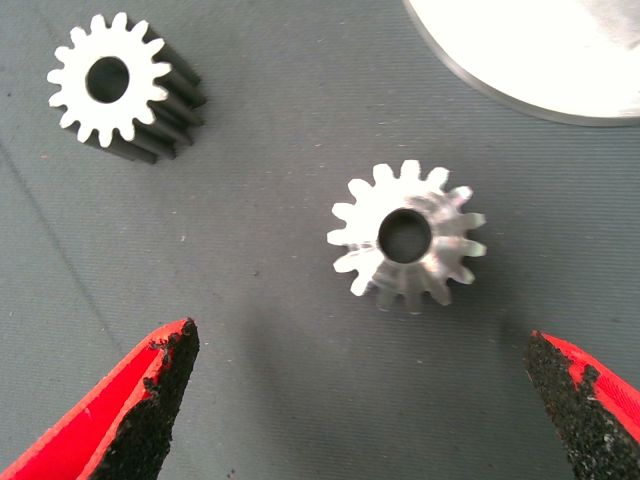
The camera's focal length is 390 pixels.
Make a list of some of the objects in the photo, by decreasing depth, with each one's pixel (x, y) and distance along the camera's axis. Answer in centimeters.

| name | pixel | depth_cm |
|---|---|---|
| silver metal gear | [124, 91] | 12.6 |
| round metal disc | [570, 61] | 11.5 |
| silver metal gear | [430, 273] | 10.2 |

